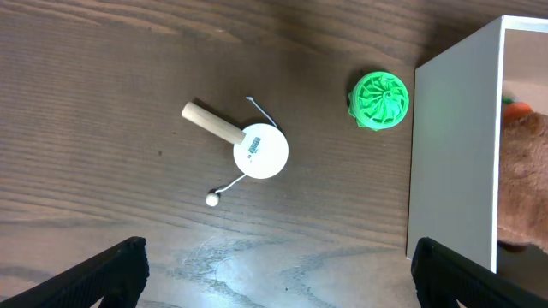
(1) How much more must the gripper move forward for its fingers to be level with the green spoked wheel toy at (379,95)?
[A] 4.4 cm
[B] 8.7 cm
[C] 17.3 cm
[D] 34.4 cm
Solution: [C] 17.3 cm
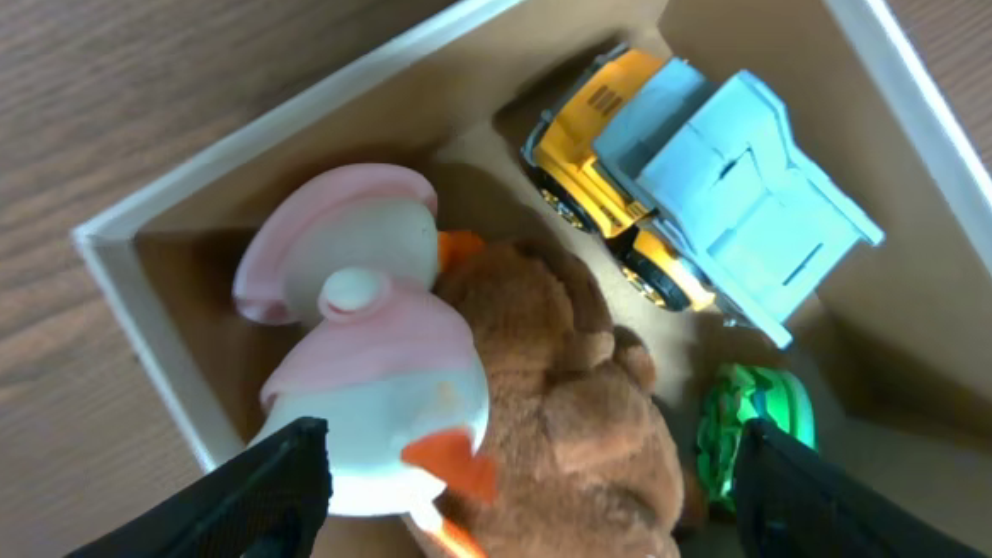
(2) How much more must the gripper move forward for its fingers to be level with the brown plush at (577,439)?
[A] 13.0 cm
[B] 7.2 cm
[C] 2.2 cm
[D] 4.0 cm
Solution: [D] 4.0 cm
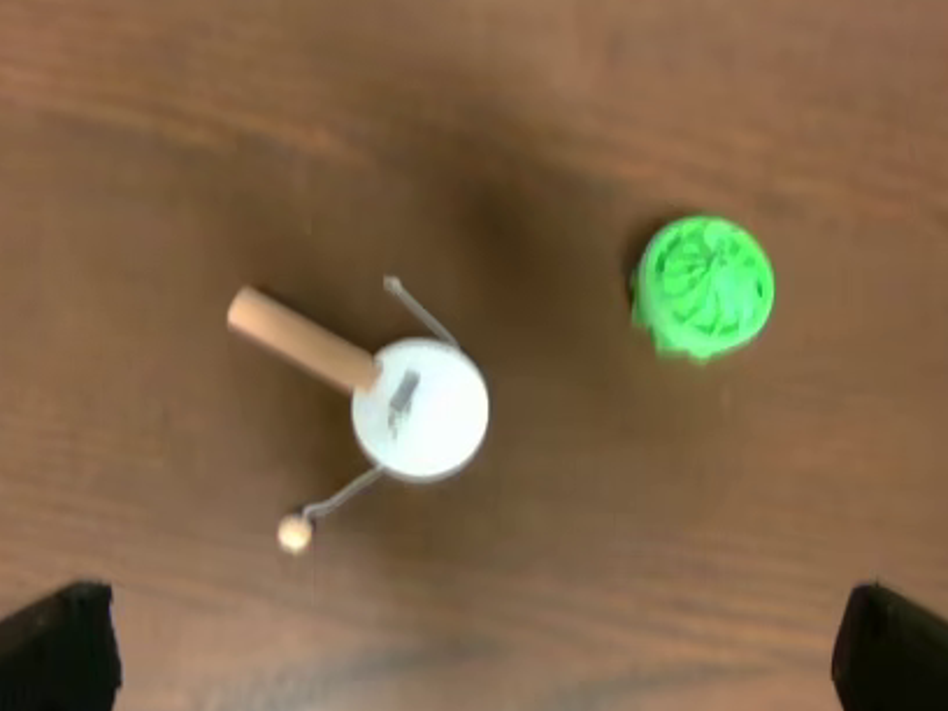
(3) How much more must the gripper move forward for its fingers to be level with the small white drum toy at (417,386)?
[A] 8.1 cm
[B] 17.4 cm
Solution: [B] 17.4 cm
